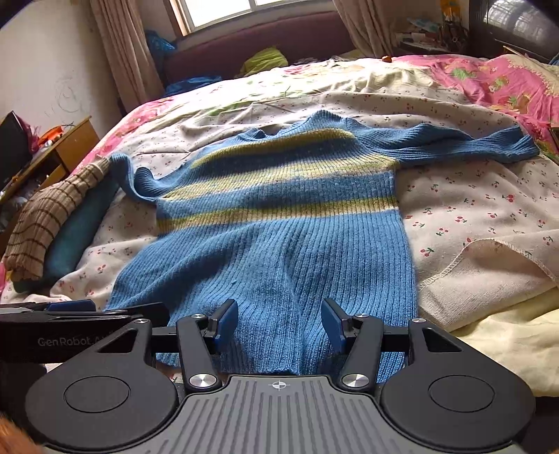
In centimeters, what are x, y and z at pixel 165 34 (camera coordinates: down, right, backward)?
(-193.8, -107.5, -167.6)

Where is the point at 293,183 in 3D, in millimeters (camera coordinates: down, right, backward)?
(-74, 17, -326)

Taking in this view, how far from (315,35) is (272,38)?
346 mm

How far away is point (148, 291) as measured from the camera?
24.1 cm

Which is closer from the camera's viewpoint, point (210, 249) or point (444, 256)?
point (444, 256)

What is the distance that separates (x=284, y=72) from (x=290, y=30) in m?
1.175

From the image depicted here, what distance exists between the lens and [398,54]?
4.247 feet

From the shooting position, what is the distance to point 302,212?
0.306m

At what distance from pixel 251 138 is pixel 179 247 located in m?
0.248

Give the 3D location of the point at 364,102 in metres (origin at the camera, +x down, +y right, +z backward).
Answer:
(-0.304, 0.184, -0.492)

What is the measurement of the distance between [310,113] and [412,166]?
0.304 metres

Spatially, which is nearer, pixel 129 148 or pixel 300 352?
pixel 300 352

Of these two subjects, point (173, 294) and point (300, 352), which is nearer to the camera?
point (300, 352)

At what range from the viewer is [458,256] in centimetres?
19.1

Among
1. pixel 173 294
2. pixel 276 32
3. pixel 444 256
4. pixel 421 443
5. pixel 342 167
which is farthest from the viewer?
pixel 276 32

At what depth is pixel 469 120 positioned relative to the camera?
14.14 inches

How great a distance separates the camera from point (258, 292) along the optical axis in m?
0.203

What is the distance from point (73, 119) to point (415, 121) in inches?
93.34

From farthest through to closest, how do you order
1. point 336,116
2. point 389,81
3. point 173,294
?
point 389,81, point 336,116, point 173,294

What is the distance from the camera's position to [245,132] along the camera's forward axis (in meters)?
0.460

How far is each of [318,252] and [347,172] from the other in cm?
13.7

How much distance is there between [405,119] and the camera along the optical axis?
409mm

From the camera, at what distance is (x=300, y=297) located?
0.708ft
